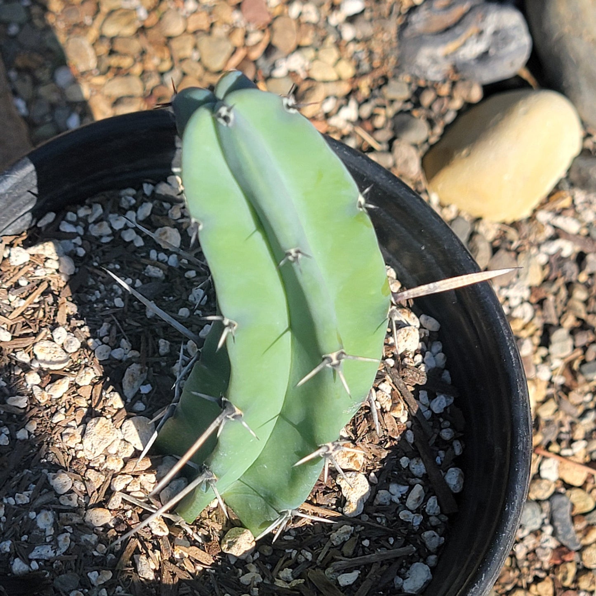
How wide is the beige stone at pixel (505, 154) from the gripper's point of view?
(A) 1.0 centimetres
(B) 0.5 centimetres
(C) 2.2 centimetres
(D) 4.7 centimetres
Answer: D
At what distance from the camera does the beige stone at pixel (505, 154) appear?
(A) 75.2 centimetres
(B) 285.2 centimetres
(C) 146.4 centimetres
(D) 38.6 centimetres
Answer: D
